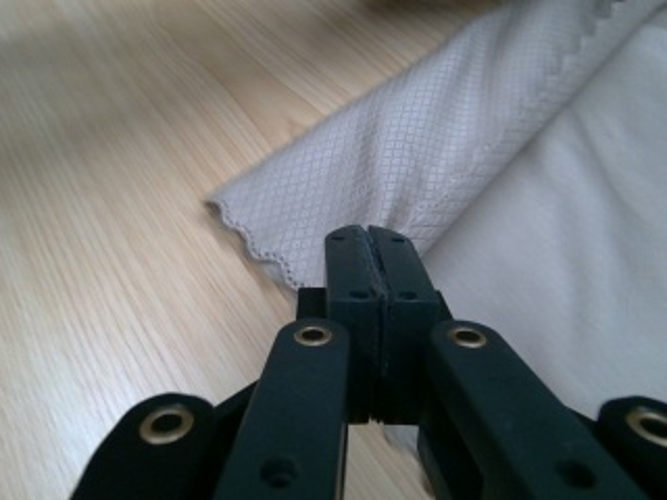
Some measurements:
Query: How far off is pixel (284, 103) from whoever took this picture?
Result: About 17.9 cm.
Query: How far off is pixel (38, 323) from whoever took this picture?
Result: About 12.8 cm.
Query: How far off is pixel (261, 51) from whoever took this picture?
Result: About 19.9 cm.
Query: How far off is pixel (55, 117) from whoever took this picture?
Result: About 17.6 cm.
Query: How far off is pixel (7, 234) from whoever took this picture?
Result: About 14.6 cm.
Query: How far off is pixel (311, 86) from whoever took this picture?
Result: About 18.5 cm.
